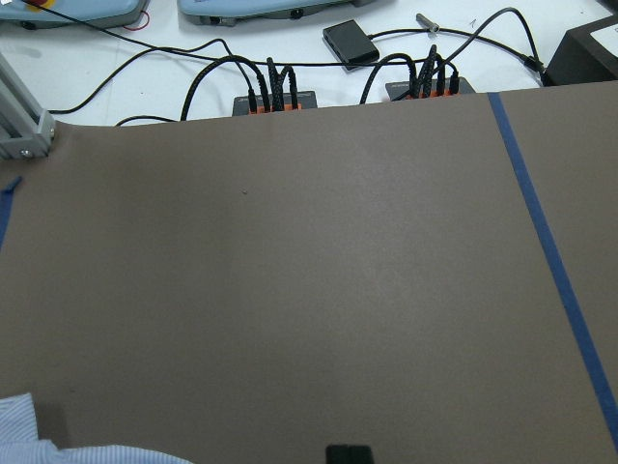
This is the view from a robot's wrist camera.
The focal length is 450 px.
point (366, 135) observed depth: 37.1 cm
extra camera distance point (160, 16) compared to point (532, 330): 32.6 cm
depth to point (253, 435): 26.2 cm
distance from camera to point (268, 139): 37.1 cm
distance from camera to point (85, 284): 31.2 cm
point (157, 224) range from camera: 33.4 cm
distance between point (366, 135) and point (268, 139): 8.1 cm
